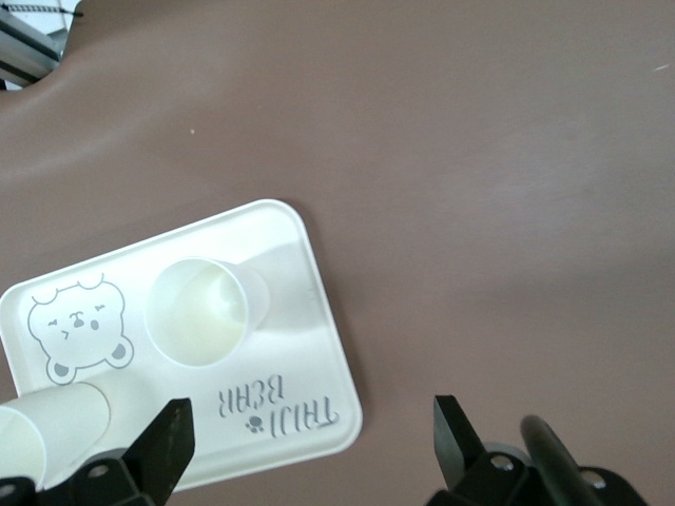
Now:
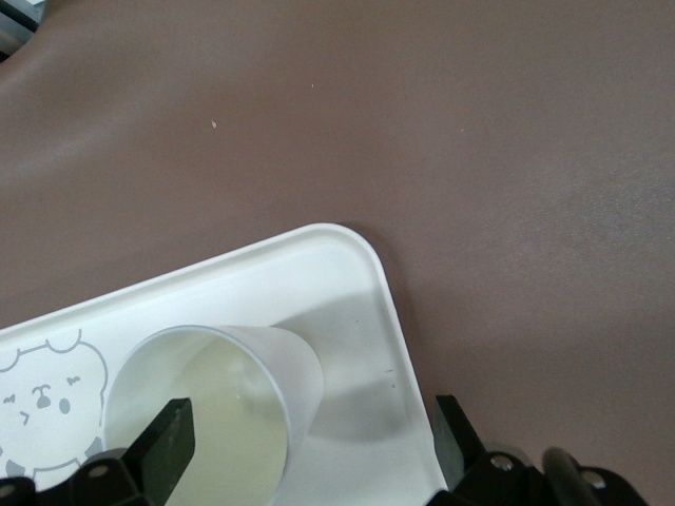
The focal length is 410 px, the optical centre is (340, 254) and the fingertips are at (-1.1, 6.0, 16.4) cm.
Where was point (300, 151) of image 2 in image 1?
[251, 151]
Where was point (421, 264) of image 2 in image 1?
[329, 224]
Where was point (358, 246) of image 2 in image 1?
[289, 213]
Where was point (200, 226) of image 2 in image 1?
[185, 201]
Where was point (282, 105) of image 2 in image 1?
[239, 120]
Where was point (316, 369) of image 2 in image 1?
[265, 290]
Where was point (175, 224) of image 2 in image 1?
[167, 199]
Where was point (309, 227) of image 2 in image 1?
[258, 201]
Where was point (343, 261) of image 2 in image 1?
[280, 223]
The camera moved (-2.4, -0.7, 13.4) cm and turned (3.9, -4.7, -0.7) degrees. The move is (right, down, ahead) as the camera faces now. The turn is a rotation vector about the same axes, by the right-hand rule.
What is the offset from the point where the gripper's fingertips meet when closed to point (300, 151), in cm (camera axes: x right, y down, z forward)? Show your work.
In image 1: (251, 151)
Lens distortion: small
With the camera's turn undone = (251, 151) rotated by (-3.9, 4.7, 0.7) degrees = (288, 181)
Disparity in y = 181 - 151 = 30 px
Pixels from centre = 181 - 254 = -73 px
Depth = (focal length * move down - pixels from centre * move ahead) / disparity = (410 * (-0.7) - (-73) * 13.4) / 30 = (-287 - (-978.2)) / 30 = 691.2 / 30 = 23.0 cm
Right of the camera = (x - centre x) * depth / focal length = (300 - 340) * 23.0 / 410 = -2.2 cm
Down from the camera = (y - centre y) * depth / focal length = (151 - 254) * 23.0 / 410 = -5.8 cm
From the fingertips = (right, down, depth) - fingertips = (-2.2, -5.8, 23.0) - (-1.1, 6.0, 16.4) = (-1.1, -11.8, 6.6) cm
Between the fingers? no
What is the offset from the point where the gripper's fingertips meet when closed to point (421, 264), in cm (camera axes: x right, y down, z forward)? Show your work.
In image 1: (329, 224)
Lens distortion: small
With the camera's turn undone = (329, 224) rotated by (-3.9, 4.7, 0.7) degrees = (363, 252)
Disparity in x = 363 - 421 = -58 px
Pixels from centre = 363 - 340 = 23 px
Depth = (focal length * move right - pixels from centre * move ahead) / disparity = (410 * (-2.4) - 23 * 13.4) / (-58) = (-984 - 308.2) / (-58) = -1292.2 / (-58) = 22.3 cm
Right of the camera = (x - centre x) * depth / focal length = (421 - 340) * 22.3 / 410 = 4.4 cm
Down from the camera = (y - centre y) * depth / focal length = (264 - 254) * 22.3 / 410 = 0.5 cm
From the fingertips = (right, down, depth) - fingertips = (4.4, 0.5, 22.3) - (-1.1, 6.0, 16.4) = (5.5, -5.5, 5.9) cm
Between the fingers? no
